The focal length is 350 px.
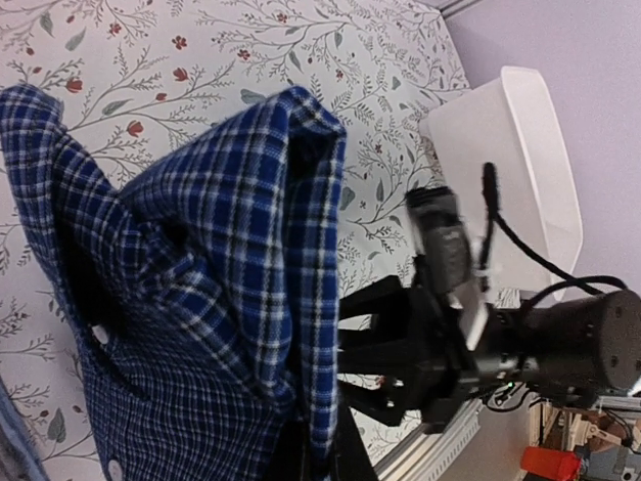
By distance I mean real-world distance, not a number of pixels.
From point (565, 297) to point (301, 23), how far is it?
2.628ft

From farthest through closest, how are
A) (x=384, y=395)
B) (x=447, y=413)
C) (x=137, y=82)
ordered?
(x=137, y=82), (x=384, y=395), (x=447, y=413)

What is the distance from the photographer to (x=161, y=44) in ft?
0.94

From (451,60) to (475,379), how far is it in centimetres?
66.3

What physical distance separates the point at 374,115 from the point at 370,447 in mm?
452

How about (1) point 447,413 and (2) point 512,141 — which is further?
(2) point 512,141

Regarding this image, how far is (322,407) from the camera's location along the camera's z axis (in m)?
0.07

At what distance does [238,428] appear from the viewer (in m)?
0.09

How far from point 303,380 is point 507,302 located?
72.5 cm

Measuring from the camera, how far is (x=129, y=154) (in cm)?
26.9

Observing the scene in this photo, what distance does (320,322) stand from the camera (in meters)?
0.07

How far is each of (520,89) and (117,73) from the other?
0.65 metres

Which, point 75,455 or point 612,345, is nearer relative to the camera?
point 612,345

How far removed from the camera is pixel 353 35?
17.77 inches

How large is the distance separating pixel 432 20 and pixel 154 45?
0.58 meters

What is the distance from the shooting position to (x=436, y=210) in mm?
155

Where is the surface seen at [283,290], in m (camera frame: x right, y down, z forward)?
(-0.008, 0.010, 0.073)

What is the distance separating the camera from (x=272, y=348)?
0.07 metres

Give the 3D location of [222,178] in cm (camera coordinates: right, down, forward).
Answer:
(-2.0, -1.3, 6.8)

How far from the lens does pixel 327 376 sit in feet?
0.24

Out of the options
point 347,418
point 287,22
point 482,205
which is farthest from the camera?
point 482,205

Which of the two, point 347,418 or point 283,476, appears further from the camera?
point 347,418

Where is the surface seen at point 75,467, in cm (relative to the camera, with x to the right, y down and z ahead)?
(-21.4, 19.9, 20.7)
